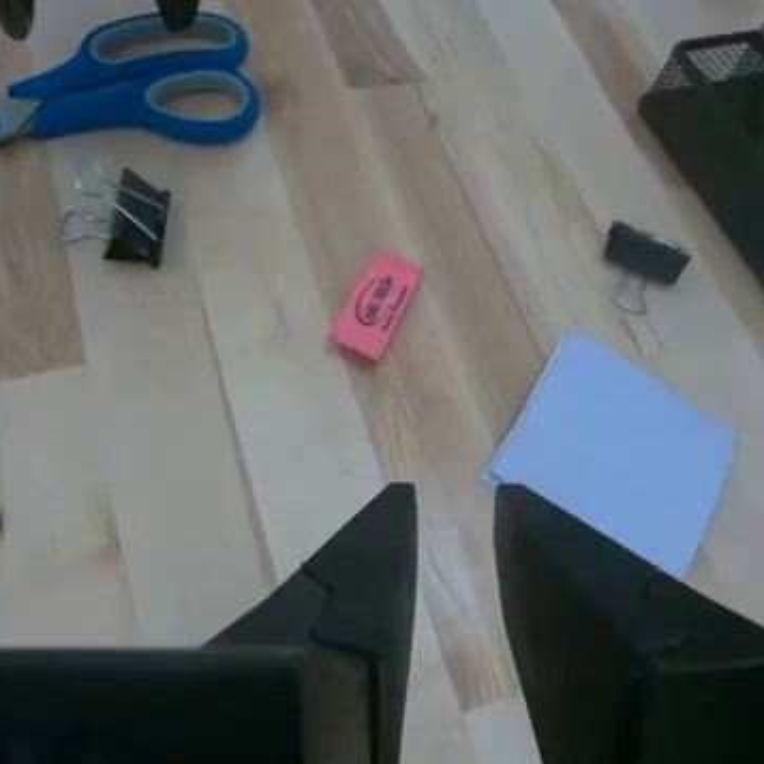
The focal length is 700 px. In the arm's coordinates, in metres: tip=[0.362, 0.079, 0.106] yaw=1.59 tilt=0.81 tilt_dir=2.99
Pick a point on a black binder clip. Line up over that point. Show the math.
Black binder clip: at (129, 225)
Going straight down, the gripper lands at: (355, 611)
Gap right in the image ≈ -0.087 m
Gap up in the image ≈ 0.131 m
Image right, in the arm's axes = (cos(yaw), sin(yaw)) = (cos(1.59), sin(1.59)) = (-0.019, 1.000)
Image up, in the arm's axes = (-sin(yaw), cos(yaw)) = (-1.000, -0.019)
Move = gap right × image right + gap up × image up = -0.087 × (-0.019, 1.000) + 0.131 × (-1.000, -0.019) = (-0.129, -0.089) m
Target = tip + move = (0.362, 0.079) + (-0.129, -0.089) = (0.233, -0.010) m
Length of the move = √((-0.129)² + (-0.089)²) = 0.157 m
Lined up already (within 0.02 m)? 0.157 ≥ 0.02, so no
